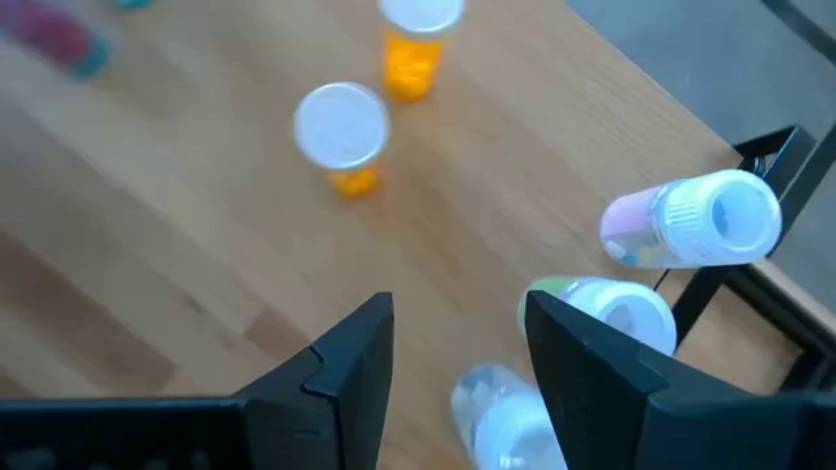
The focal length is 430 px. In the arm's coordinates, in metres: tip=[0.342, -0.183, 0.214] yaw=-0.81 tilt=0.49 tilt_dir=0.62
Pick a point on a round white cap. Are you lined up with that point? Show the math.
Round white cap: pixel (510, 430)
Where the gripper would land: (438, 298)
Gap right in the picture ≈ 0.016 m
Gap up in the picture ≈ -0.038 m
Picture right, in the arm's axes = (cos(yaw), sin(yaw)) = (cos(-0.81), sin(-0.81)) = (0.689, -0.724)
Picture up, in the arm's axes = (-sin(yaw), cos(yaw)) = (0.724, 0.689)
Move = gap right × picture right + gap up × picture up = 0.016 × (0.689, -0.724) + (-0.038) × (0.724, 0.689) = (-0.016, -0.038) m
Target = tip + move = (0.342, -0.183) + (-0.016, -0.038) = (0.326, -0.221) m
Distance to move = √((-0.016)² + (-0.038)²) = 0.041 m
Lined up (within 0.02 m)? 0.041 ≥ 0.02, so no
